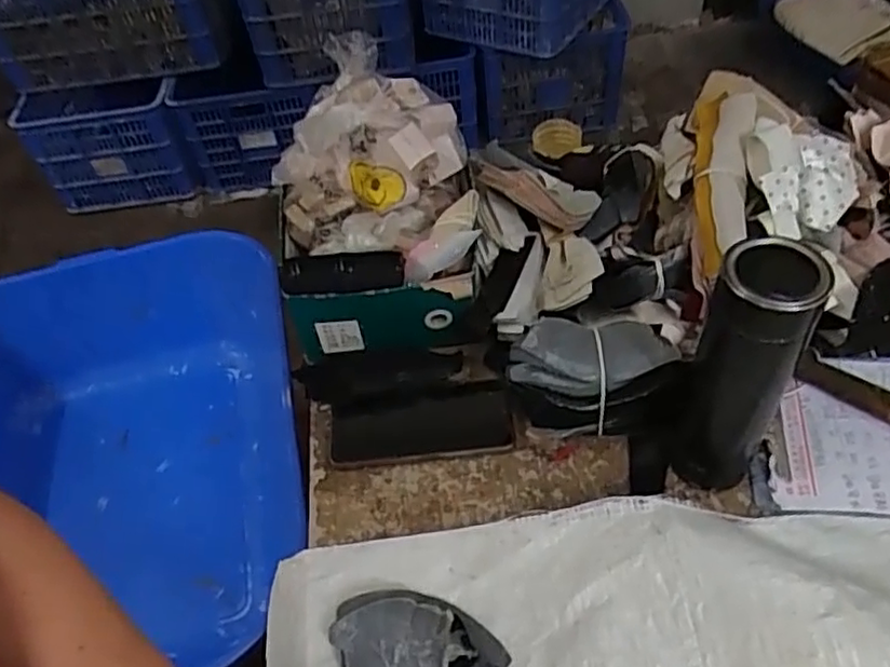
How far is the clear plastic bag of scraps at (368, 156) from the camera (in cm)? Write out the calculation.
Edge pixels: (363, 31), (363, 251)
Physical size ≈ 23.2 cm
Apparent size = 251 − 31 = 220 px
Focal length ≈ 700 px
Depth = focal length × physical size ÷ apparent size = 700 × 23.2 ÷ 220 = 73.8 cm
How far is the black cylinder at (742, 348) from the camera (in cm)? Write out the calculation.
Edge pixels: (789, 238), (706, 489)
Physical size ≈ 19.1 cm
Apparent size = √((789 − 706)² + (489 − 238)²) = 264 px
Depth = focal length × physical size ÷ apparent size = 700 × 19.1 ÷ 264 = 50.6 cm
